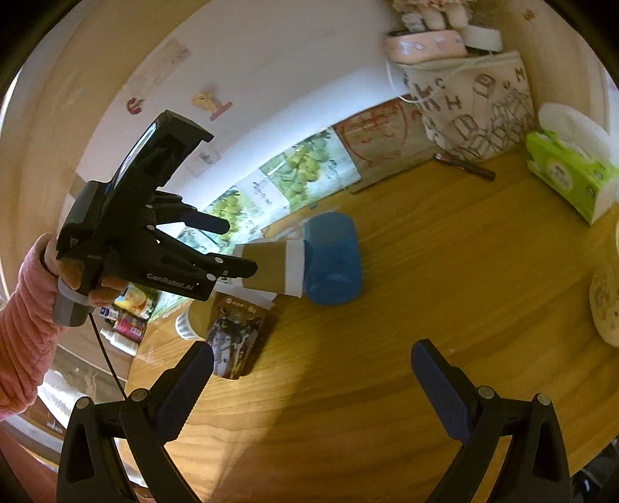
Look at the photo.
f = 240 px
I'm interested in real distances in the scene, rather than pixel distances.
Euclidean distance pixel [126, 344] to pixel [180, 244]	63cm
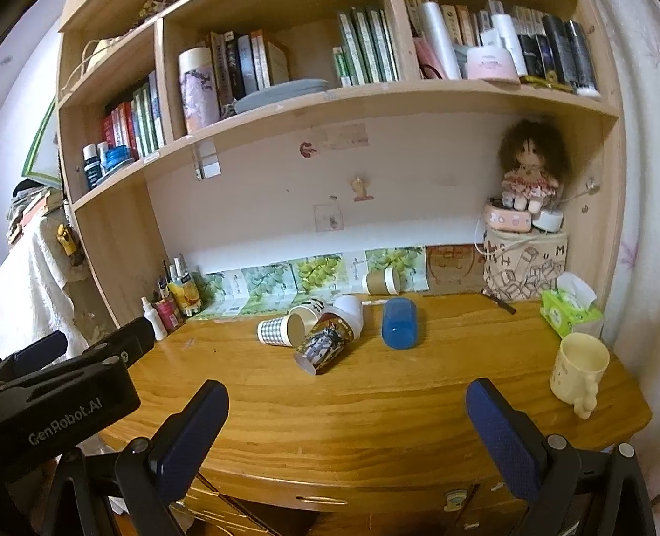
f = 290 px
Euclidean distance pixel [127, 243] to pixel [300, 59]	67cm
